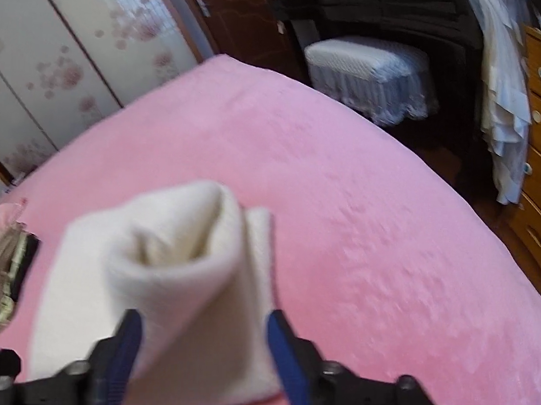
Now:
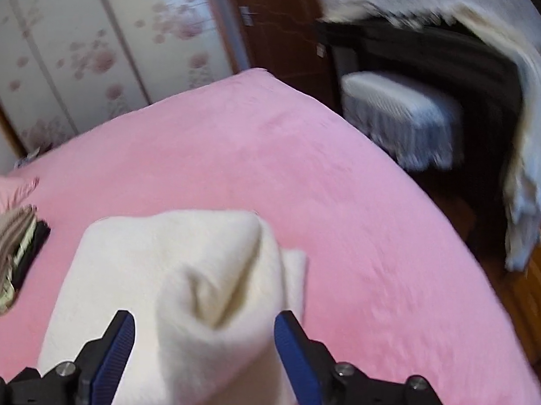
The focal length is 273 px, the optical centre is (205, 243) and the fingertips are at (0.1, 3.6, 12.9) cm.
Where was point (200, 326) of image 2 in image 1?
[142, 270]
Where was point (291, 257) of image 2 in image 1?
[254, 215]
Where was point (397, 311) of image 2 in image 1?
[371, 247]
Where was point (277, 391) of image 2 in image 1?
[251, 344]
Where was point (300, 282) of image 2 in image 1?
[266, 237]
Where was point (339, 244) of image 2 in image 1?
[303, 195]
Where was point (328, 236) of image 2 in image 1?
[291, 190]
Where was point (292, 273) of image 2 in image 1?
[256, 229]
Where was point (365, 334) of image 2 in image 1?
[341, 276]
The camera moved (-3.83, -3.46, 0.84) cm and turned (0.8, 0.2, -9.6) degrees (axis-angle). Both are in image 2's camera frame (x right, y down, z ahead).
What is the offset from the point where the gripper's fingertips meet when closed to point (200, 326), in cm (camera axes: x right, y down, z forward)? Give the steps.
Same point in image 1: (142, 270)
Lens distortion: small
With the camera's turn undone = (142, 270) rotated by (-0.8, -0.2, 9.6) degrees = (137, 263)
Parallax in x = 137 - 200 = -63 px
Pixels from centre = 137 - 205 = -68 px
Depth = (focal length × move right - pixels from centre × move ahead) / parallax = (273 × (-3.83) - (-68) × 0.84) / (-63) = (-1045.59 - (-57.12)) / (-63) = -988.47 / (-63) = 15.7 cm
Right of the camera ≈ -0.3 cm
Down from the camera ≈ 5.0 cm
From the fingertips = (right, down, depth) - fingertips = (-0.3, 5.0, 15.7) - (0.1, 3.6, 12.9) = (-0.4, 1.4, 2.8) cm
Between the fingers? no
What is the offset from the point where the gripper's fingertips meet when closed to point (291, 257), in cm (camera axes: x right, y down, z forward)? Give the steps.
Same point in image 1: (254, 215)
Lens distortion: too large to triangulate
Depth by eye ≈ 30.4 cm
Right of the camera ≈ 9.9 cm
Down from the camera ≈ 1.6 cm
From the fingertips = (right, down, depth) - fingertips = (9.9, 1.6, 30.4) - (0.1, 3.6, 12.9) = (9.8, -2.0, 17.5) cm
Between the fingers? no
